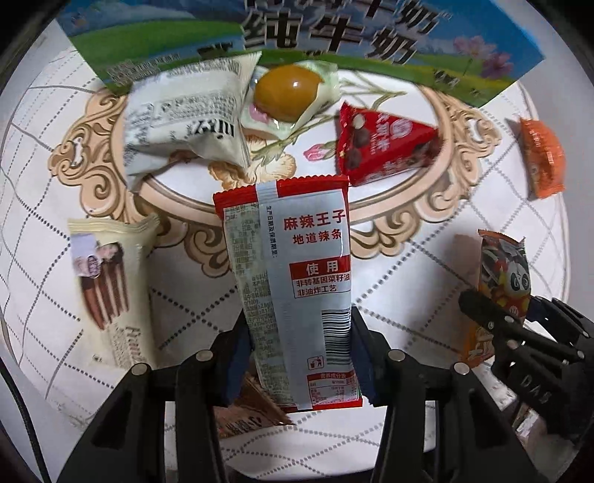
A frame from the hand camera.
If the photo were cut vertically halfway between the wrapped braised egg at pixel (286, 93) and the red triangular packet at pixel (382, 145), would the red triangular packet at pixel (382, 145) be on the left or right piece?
Right
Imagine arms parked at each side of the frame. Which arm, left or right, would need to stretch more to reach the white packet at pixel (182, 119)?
Right
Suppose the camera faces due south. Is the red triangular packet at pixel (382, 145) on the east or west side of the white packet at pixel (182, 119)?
West
